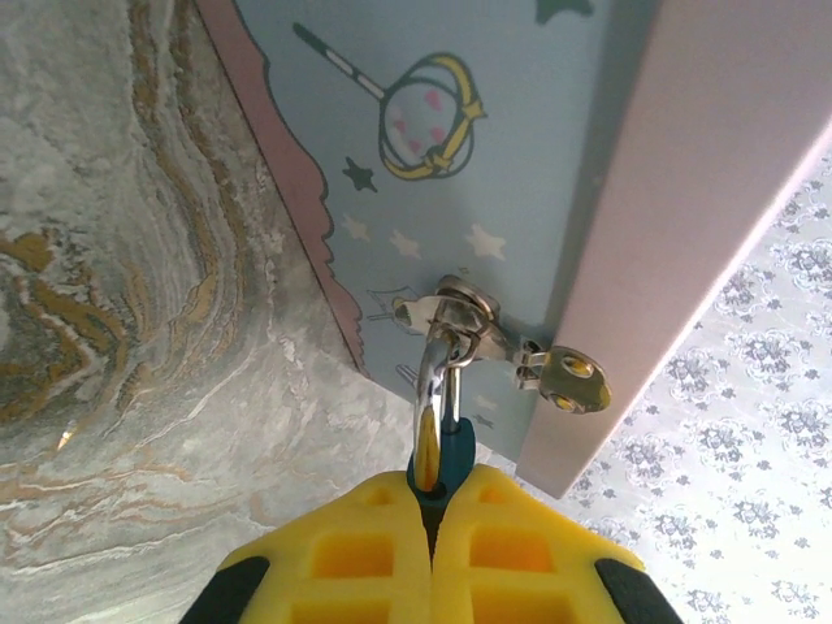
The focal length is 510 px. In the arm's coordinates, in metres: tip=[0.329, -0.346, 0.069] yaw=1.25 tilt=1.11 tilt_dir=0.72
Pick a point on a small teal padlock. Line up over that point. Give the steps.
Small teal padlock: at (450, 455)
Spot straight below the gripper: (219, 379)
Offset right in the image ≈ 0.008 m
Offset up in the image ≈ 0.009 m, after correcting for the viewing angle (in raw pixels, the point is below the landing spot)
Image right, in the arm's axes = (cos(yaw), sin(yaw)) = (cos(1.25), sin(1.25)) = (0.315, 0.949)
Image up, in the arm's axes = (-sin(yaw), cos(yaw)) = (-0.949, 0.315)
Move = offset right × image right + offset up × image up = 0.008 × (0.315, 0.949) + 0.009 × (-0.949, 0.315) = (-0.006, 0.010) m
New position = tip + move = (0.329, -0.346) + (-0.006, 0.010) = (0.323, -0.336) m
Distance to move = √((-0.006)² + 0.010²) = 0.012 m
Lined up already (within 0.02 m)? 0.012 < 0.02, so yes
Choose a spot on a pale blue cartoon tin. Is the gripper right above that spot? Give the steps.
Pale blue cartoon tin: at (429, 195)
Spot straight below the gripper: (219, 379)
Offset right in the image ≈ 0.024 m
Offset up in the image ≈ 0.049 m
Image right, in the arm's axes = (cos(yaw), sin(yaw)) = (cos(1.25), sin(1.25)) = (0.315, 0.949)
Image up, in the arm's axes = (-sin(yaw), cos(yaw)) = (-0.949, 0.315)
Move = offset right × image right + offset up × image up = 0.024 × (0.315, 0.949) + 0.049 × (-0.949, 0.315) = (-0.039, 0.038) m
New position = tip + move = (0.329, -0.346) + (-0.039, 0.038) = (0.290, -0.308) m
Distance to move = √((-0.039)² + 0.038²) = 0.054 m
Lined up (within 0.02 m)? 0.054 ≥ 0.02, so no
